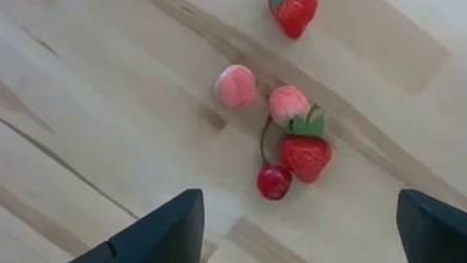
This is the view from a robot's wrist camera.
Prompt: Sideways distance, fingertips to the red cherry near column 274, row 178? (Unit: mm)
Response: left: 12 mm

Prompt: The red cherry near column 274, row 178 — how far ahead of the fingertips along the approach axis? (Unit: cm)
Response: around 12.8 cm

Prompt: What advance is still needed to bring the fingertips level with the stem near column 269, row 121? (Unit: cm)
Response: around 15.7 cm

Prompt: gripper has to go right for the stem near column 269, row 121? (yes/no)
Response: no

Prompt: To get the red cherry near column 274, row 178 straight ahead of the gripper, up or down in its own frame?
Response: down

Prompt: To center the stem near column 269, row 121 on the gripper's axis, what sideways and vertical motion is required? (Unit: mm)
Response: left: 16 mm / down: 26 mm

